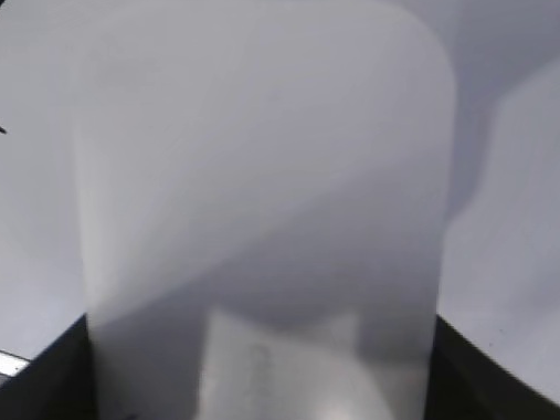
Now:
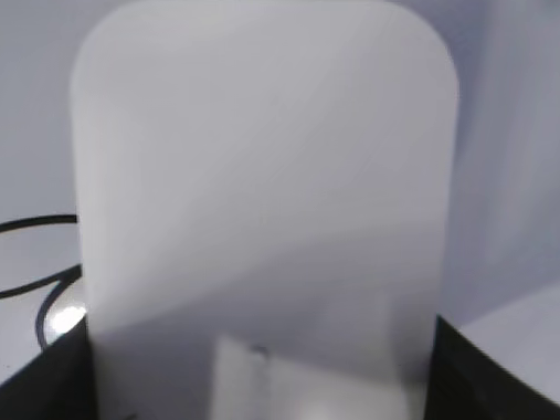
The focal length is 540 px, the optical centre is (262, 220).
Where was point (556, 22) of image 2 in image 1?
out of view
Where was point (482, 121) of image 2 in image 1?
out of view
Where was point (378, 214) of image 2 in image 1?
out of view
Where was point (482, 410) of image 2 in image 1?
on the gripper
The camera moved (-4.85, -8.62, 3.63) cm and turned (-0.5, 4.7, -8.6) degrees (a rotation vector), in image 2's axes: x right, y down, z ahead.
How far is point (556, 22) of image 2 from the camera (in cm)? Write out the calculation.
In image 1: out of view, so can't triangulate
Estimated depth ≈ 11.3 cm
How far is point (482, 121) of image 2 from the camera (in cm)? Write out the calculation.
In image 1: out of view, so can't triangulate
Estimated depth ≈ 12.1 cm
